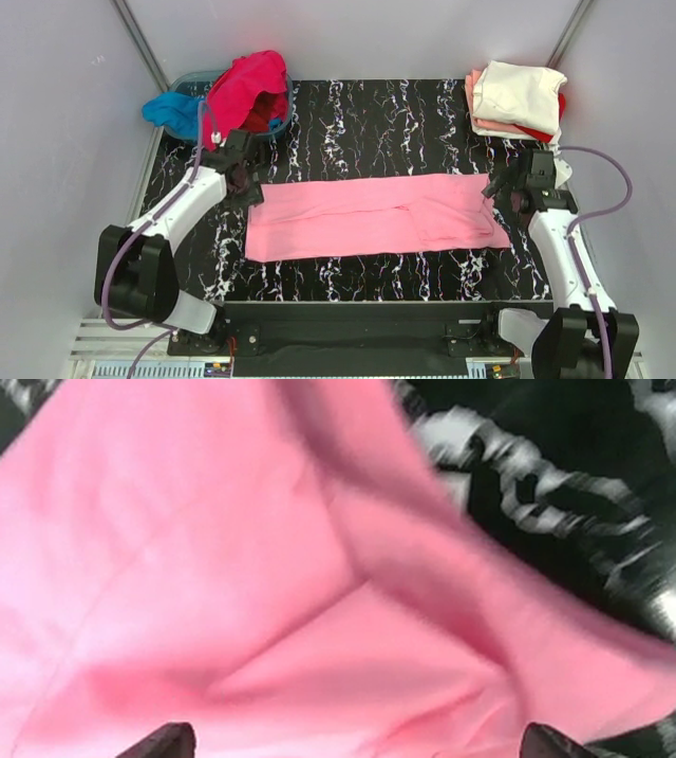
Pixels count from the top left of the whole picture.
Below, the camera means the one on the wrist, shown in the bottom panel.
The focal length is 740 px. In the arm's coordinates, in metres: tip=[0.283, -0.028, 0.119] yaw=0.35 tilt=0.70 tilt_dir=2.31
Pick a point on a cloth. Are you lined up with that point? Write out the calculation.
Cloth: pixel (303, 660)
Going straight down, the gripper lands at: (443, 648)
Gap right in the picture ≈ -0.046 m
Gap up in the picture ≈ -0.007 m
Picture right, in the arm's axes = (cos(yaw), sin(yaw)) = (cos(0.35), sin(0.35)) = (0.939, 0.343)
Picture up, in the arm's axes = (-sin(yaw), cos(yaw)) = (-0.343, 0.939)
Move = gap right * picture right + gap up * picture up = -0.046 * (0.939, 0.343) + (-0.007) * (-0.343, 0.939) = (-0.041, -0.022) m
Goal = tip + move = (0.283, -0.028) + (-0.041, -0.022) = (0.242, -0.050) m
Length of the move = sqrt((-0.041)^2 + (-0.022)^2) = 0.047 m
Lined up (within 0.02 m)? 0.047 >= 0.02, so no
